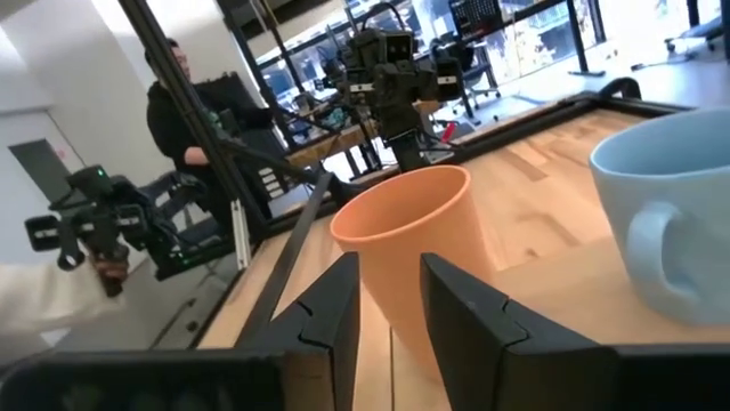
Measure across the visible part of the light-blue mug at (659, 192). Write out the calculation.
Real size ~ 12.0 cm
Opposite edges: (659, 118), (659, 312)
Size in pixels = 312 - 118 = 194 px
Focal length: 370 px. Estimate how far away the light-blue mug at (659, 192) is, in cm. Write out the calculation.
Distance from the camera = focal length * real size / size in pixels = 370 * 12.0 / 194 = 22.9 cm
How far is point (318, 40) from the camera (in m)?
3.825
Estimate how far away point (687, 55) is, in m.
3.309
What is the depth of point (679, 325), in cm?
21.2
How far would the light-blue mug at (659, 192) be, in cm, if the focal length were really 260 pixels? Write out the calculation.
Distance from the camera = focal length * real size / size in pixels = 260 * 12.0 / 194 = 16.1 cm
